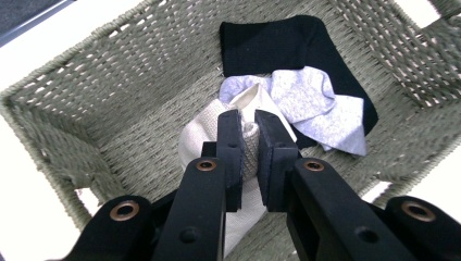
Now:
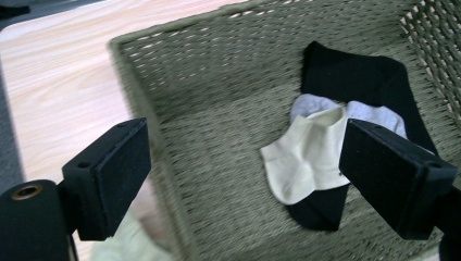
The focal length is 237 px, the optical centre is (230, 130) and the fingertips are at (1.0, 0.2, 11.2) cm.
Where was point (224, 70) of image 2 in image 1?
[143, 78]
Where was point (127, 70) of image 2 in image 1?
[28, 117]
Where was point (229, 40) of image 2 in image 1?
[127, 54]
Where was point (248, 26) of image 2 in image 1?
[137, 36]
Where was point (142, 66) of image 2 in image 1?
[50, 106]
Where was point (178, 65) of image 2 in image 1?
[89, 92]
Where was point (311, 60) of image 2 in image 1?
[225, 42]
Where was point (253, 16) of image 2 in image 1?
[135, 27]
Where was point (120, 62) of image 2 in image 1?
[10, 117]
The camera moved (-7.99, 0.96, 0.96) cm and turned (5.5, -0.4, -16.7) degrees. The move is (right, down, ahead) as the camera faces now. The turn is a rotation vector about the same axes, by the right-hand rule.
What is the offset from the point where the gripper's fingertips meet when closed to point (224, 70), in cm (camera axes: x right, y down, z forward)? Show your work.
Match in image 1: (143, 78)
Lens distortion: small
Without the rotation = (143, 78) rotated by (-5.5, 0.4, 16.7) degrees = (162, 79)
Parallax in x = 162 - 224 = -62 px
Pixels from centre = 162 - 230 = -68 px
Depth = (focal length * move right - pixels from centre * move ahead) / parallax = (237 * (-7.99) - (-68) * 0.96) / (-62) = (-1893.63 - (-65.28)) / (-62) = -1828.35 / (-62) = 29.5 cm
Right of the camera = (x - centre x) * depth / focal length = (224 - 230) * 29.5 / 237 = -0.7 cm
Down from the camera = (y - centre y) * depth / focal length = (70 - 130) * 29.5 / 237 = -7.5 cm
Offset = (right, down, depth) - fingertips = (-0.7, -7.5, 29.5) - (1.0, 0.2, 11.2) = (-1.7, -7.7, 18.3) cm
Is that point where the fingertips would close? no
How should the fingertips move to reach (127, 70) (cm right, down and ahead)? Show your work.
Match in image 1: (28, 117)
Lens distortion: small
Without the rotation = (28, 117) rotated by (-5.5, 0.4, 16.7) degrees = (42, 83)
Parallax in x = 42 - 127 = -85 px
Pixels from centre = 42 - 230 = -188 px
Depth = (focal length * move right - pixels from centre * move ahead) / parallax = (237 * (-7.99) - (-188) * 0.96) / (-85) = (-1893.63 - (-180.48)) / (-85) = -1713.15 / (-85) = 20.2 cm
Right of the camera = (x - centre x) * depth / focal length = (127 - 230) * 20.2 / 237 = -8.8 cm
Down from the camera = (y - centre y) * depth / focal length = (70 - 130) * 20.2 / 237 = -5.1 cm
Offset = (right, down, depth) - fingertips = (-8.8, -5.1, 20.2) - (1.0, 0.2, 11.2) = (-9.8, -5.3, 9.0) cm
Is that point where the fingertips would close? no
